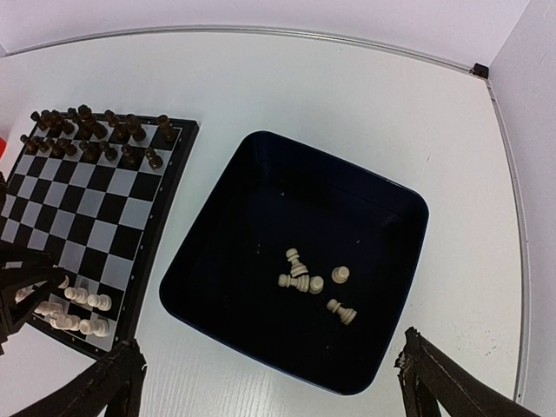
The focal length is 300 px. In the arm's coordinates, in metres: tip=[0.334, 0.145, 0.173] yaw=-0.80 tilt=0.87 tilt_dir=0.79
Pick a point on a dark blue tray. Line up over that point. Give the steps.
Dark blue tray: pixel (282, 195)
Where the gripper would land: (276, 341)
Gap right in the picture ≈ 0.010 m
Gap up in the picture ≈ 0.145 m
Picture right, in the arm's axes = (cos(yaw), sin(yaw)) = (cos(-0.80), sin(-0.80)) = (0.697, -0.717)
Picture up, in the arm's axes = (-sin(yaw), cos(yaw)) = (0.717, 0.697)
Move = gap right · picture right + gap up · picture up = 0.010 · (0.697, -0.717) + 0.145 · (0.717, 0.697) = (0.111, 0.094) m
New position = tip + move = (0.334, 0.145) + (0.111, 0.094) = (0.445, 0.239) m
Distance to move = √(0.111² + 0.094²) = 0.145 m
Already lined up (within 0.02 m)? 0.145 ≥ 0.02, so no
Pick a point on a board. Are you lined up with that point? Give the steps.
Board: pixel (95, 213)
Where the gripper would land: (276, 341)
Gap right in the picture ≈ -0.196 m
Gap up in the picture ≈ 0.124 m
Picture right, in the arm's axes = (cos(yaw), sin(yaw)) = (cos(-0.80), sin(-0.80)) = (0.697, -0.717)
Picture up, in the arm's axes = (-sin(yaw), cos(yaw)) = (0.717, 0.697)
Move = gap right · picture right + gap up · picture up = -0.196 · (0.697, -0.717) + 0.124 · (0.717, 0.697) = (-0.048, 0.227) m
New position = tip + move = (0.334, 0.145) + (-0.048, 0.227) = (0.286, 0.372) m
Distance to move = √((-0.048)² + 0.227²) = 0.232 m
Lined up (within 0.02 m)? 0.232 ≥ 0.02, so no
